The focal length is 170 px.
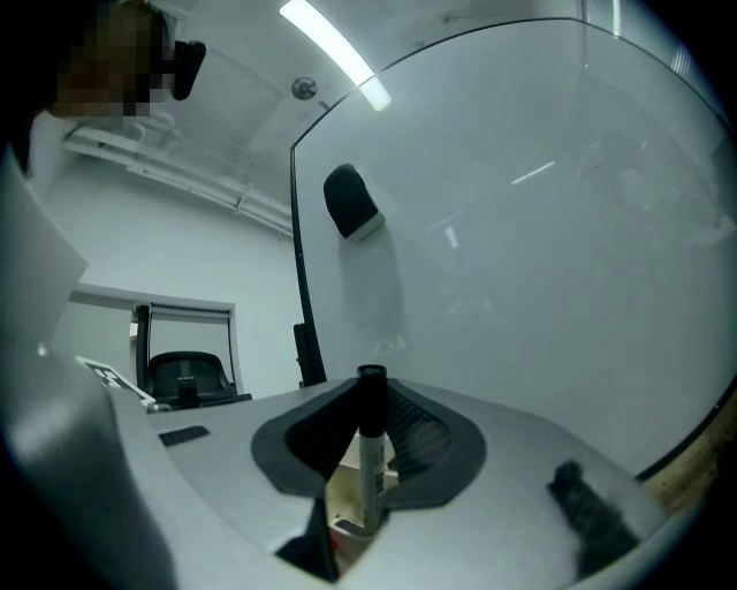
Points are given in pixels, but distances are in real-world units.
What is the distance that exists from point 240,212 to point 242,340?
4.411ft

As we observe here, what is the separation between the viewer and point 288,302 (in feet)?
6.206

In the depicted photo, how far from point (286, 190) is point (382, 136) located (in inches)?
104.72

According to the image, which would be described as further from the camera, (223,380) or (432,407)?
(223,380)

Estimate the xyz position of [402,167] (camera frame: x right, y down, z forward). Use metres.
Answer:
(0.039, -0.162, 0.193)

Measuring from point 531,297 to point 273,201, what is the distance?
223.5cm

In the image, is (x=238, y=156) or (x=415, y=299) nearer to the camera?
(x=415, y=299)

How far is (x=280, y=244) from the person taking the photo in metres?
2.118

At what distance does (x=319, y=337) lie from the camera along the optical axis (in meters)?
0.234

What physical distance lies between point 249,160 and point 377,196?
2.499 meters

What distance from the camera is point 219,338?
1204 mm

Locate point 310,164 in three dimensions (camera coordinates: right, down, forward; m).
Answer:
(-0.140, -0.295, 0.330)

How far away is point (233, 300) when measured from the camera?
4.455ft

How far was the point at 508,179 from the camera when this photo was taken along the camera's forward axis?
124 mm

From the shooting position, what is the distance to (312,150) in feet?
1.122

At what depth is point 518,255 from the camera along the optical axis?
0.389ft

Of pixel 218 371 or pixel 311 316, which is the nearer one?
pixel 311 316
